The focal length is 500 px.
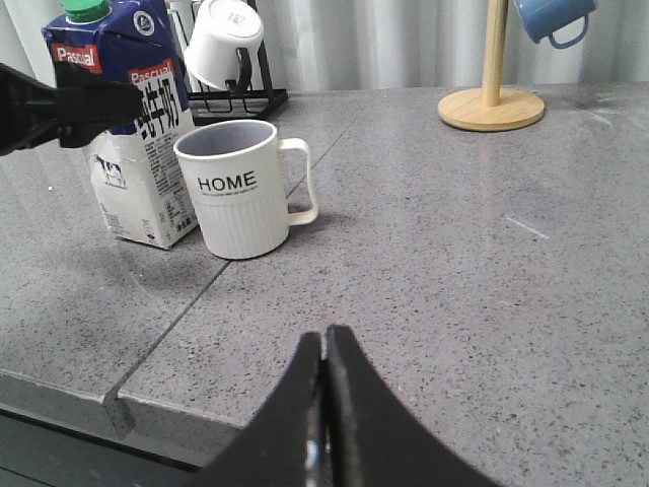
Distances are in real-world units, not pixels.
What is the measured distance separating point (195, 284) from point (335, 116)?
39.1 centimetres

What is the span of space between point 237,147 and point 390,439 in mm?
389

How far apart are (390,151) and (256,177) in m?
0.240

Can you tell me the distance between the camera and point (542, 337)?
0.310 meters

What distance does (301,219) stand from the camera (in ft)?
1.457

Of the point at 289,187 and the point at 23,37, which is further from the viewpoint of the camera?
the point at 23,37

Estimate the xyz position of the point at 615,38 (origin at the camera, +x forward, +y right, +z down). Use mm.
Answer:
(679, 396, -261)

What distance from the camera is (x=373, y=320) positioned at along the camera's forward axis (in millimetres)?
341

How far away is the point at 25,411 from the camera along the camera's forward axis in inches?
13.79

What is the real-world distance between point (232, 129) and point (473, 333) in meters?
0.256

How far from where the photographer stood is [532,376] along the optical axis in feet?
0.936

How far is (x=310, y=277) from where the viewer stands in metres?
0.391

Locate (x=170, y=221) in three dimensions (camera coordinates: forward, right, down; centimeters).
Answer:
(44.6, -13.4, -0.9)

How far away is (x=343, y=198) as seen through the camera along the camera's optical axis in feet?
1.629

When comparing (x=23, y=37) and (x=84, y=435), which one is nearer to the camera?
(x=84, y=435)

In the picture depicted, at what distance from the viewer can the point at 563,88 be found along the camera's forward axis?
691 millimetres

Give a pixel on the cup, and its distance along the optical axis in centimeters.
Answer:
(239, 193), 38.8 centimeters

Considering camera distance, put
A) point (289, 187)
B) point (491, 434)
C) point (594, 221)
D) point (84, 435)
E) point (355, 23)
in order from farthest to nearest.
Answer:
point (355, 23) > point (289, 187) > point (594, 221) > point (84, 435) > point (491, 434)
